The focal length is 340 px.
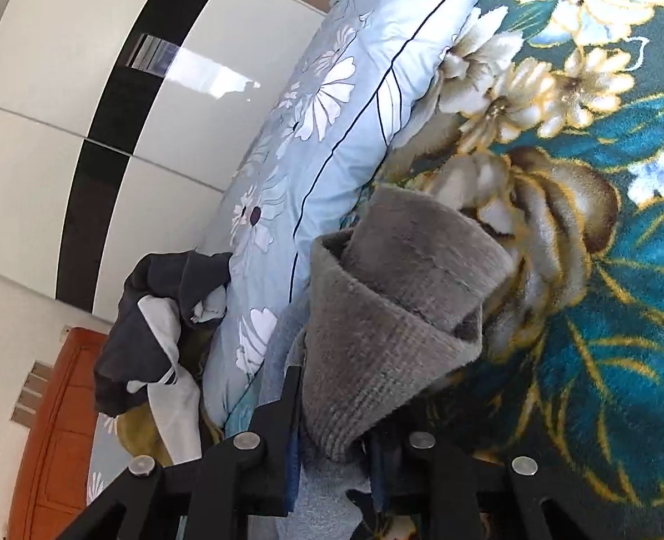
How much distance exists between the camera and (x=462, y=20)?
0.896 feet

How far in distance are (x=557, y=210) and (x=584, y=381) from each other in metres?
0.09

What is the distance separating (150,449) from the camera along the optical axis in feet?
1.76

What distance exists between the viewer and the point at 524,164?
7.18 inches

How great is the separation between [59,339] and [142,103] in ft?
4.64

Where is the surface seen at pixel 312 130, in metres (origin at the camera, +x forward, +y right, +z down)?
(0.379, -0.023, -0.165)

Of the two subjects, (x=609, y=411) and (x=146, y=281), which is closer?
(x=609, y=411)

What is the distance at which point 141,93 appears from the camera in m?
1.30

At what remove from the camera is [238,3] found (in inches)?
46.75

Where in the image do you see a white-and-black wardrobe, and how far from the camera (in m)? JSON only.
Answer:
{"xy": [80, 101], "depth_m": 1.208}

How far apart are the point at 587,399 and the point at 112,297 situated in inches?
87.97

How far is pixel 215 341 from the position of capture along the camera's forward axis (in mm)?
569

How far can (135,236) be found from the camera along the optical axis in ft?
5.42

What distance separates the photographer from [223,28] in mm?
1245

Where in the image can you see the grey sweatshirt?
[385, 340]

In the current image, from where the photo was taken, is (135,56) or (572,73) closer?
(572,73)

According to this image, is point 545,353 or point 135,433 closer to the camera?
point 545,353

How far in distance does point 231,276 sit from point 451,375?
0.42 metres

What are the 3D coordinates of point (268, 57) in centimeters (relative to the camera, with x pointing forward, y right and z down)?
(137.5, -29.6, -101.2)
